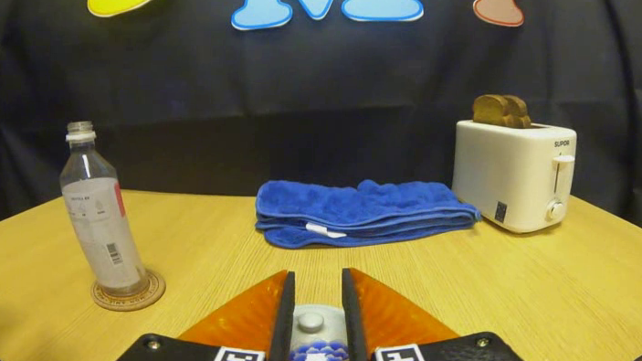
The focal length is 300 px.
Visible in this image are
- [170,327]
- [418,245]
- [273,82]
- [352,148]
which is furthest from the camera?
[352,148]

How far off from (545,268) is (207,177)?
0.632 metres

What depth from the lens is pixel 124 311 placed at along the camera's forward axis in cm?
21.7

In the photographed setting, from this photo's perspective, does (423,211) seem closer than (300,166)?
Yes

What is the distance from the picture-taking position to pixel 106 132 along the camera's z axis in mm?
554

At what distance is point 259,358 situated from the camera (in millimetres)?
69

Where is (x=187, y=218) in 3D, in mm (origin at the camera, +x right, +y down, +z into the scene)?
(-240, 84, 491)

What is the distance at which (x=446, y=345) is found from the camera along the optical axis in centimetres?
7.0

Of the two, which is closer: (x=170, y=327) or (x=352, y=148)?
(x=170, y=327)

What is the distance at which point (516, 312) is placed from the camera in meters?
0.206

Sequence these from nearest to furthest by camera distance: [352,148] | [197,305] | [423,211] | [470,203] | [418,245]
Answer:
[197,305] → [418,245] → [423,211] → [470,203] → [352,148]

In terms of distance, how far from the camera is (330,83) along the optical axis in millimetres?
535

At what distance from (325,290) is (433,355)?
0.238 meters

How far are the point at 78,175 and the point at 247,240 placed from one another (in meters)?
0.265

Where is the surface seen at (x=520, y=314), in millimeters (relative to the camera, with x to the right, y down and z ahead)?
(185, 150, 201)

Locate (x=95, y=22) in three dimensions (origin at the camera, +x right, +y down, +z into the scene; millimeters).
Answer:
(-557, -417, 453)

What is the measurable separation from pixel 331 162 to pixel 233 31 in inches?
14.46

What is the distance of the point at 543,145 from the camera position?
311 mm

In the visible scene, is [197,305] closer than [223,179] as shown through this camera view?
Yes

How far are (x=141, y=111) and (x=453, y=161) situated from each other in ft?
2.291

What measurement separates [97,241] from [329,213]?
0.334 metres

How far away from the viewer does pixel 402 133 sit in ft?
1.868

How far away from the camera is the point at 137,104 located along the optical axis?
53.8 centimetres
